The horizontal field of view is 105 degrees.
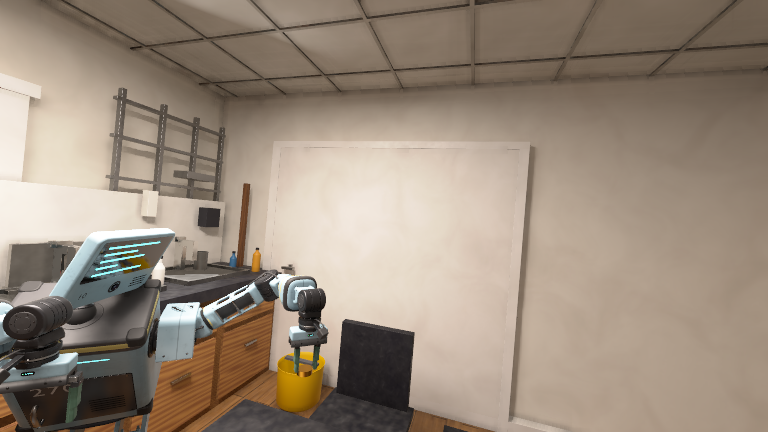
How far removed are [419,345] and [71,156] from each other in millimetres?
2851

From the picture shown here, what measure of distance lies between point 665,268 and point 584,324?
25.33 inches

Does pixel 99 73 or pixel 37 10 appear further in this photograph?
pixel 99 73

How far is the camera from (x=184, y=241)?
2450 mm

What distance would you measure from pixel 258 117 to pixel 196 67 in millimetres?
645

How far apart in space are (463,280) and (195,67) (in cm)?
288.1

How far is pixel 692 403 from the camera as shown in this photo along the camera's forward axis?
194.1 centimetres

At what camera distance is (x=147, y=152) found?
8.136 ft

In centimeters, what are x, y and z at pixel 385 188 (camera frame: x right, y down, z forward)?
(1.3, -23.5, 252.5)

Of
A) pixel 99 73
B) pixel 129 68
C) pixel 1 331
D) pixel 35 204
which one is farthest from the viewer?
pixel 129 68

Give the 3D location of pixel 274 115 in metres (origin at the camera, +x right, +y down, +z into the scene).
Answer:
(-1.103, -1.012, 2.978)

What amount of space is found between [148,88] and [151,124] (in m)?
0.288

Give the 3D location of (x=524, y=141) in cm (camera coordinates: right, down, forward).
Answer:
(109.0, -57.8, 229.3)

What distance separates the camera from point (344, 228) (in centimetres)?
262.3

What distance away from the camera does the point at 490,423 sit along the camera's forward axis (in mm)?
2219

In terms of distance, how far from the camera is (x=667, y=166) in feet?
6.643

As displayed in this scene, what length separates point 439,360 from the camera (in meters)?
2.344

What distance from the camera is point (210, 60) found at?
2405 millimetres

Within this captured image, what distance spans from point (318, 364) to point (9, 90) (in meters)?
2.572

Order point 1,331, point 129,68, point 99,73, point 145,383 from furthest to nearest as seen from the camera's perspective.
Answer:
1. point 129,68
2. point 99,73
3. point 145,383
4. point 1,331

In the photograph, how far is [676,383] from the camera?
196.9 cm

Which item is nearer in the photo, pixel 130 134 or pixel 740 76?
pixel 740 76
